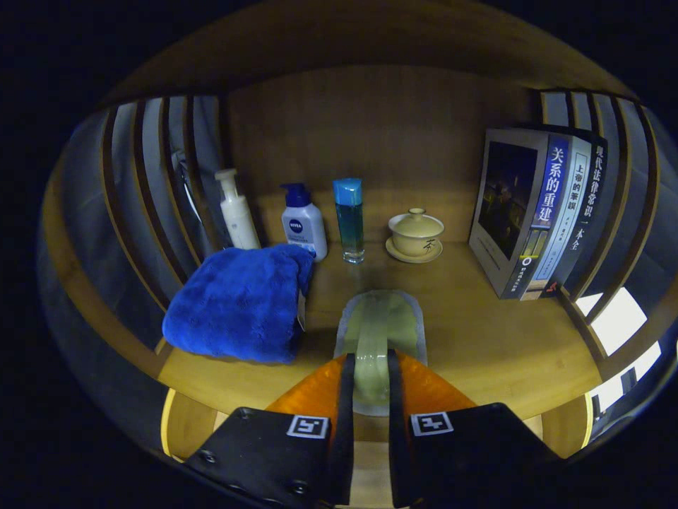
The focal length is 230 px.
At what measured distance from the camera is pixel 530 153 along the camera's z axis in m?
0.162

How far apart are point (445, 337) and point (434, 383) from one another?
0.158 m

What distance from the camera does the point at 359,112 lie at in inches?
11.84

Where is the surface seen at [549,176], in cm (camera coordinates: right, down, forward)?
(20.7, -9.7, 14.7)

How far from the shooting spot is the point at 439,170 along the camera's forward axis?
1.097 ft

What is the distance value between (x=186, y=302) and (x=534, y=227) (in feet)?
1.351

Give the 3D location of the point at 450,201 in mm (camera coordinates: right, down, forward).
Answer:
(193, -109, 363)

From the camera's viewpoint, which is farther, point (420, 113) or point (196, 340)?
point (420, 113)

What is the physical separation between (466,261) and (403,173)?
0.200 metres

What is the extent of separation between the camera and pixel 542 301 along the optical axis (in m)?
0.228

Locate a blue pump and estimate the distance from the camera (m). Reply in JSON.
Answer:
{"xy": [303, 223], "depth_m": 0.350}

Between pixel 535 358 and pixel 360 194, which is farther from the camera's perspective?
pixel 360 194

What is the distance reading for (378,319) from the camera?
0.513 ft

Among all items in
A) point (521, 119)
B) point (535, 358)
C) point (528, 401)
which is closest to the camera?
point (528, 401)

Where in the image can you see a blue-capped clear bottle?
(349, 219)

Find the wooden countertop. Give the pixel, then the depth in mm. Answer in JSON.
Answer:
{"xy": [477, 339], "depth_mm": 208}

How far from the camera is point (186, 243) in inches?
11.32

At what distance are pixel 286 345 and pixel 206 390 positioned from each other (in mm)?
128

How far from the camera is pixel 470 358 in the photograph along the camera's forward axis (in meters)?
0.189

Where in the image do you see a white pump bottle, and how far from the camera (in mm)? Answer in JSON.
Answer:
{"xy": [236, 211], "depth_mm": 349}

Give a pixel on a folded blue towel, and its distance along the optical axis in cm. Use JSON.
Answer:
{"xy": [239, 302], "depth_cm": 22.7}

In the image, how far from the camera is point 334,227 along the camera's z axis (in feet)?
1.433
